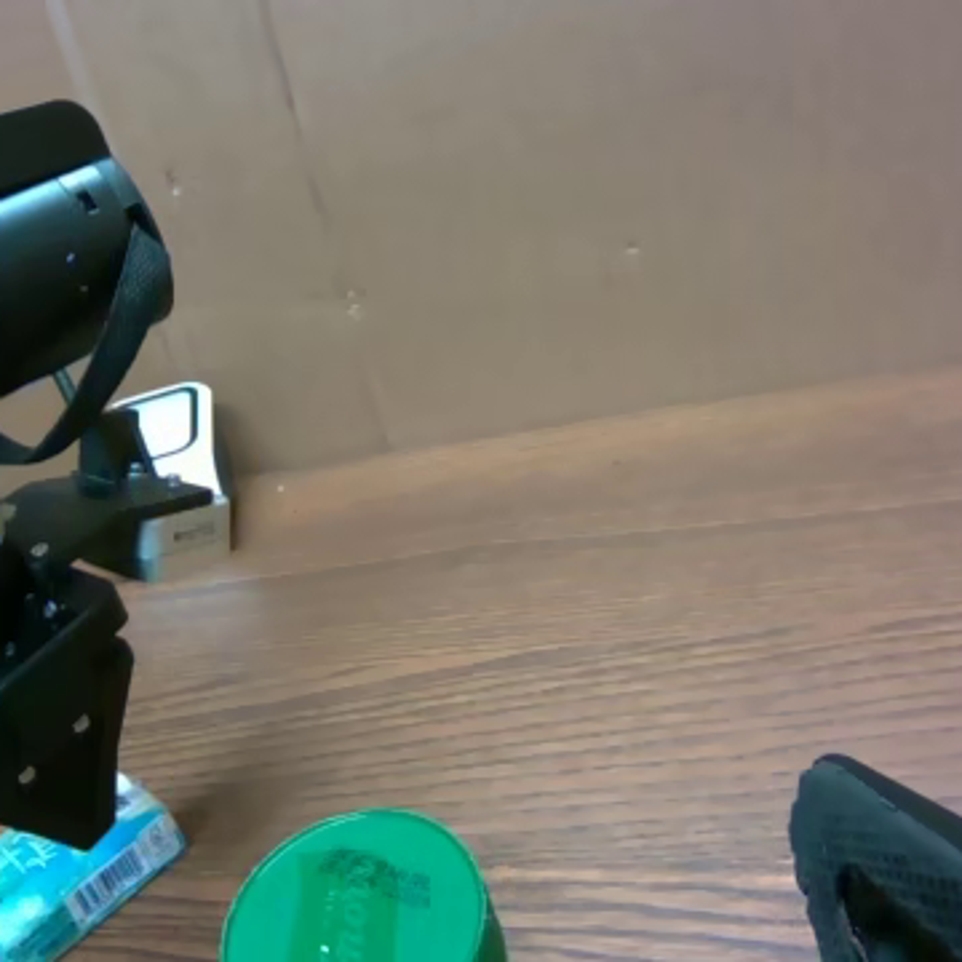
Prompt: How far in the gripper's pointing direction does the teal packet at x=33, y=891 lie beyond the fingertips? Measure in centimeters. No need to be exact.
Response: 15 centimeters

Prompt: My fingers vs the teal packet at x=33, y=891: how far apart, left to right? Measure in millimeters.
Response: 127 millimeters left

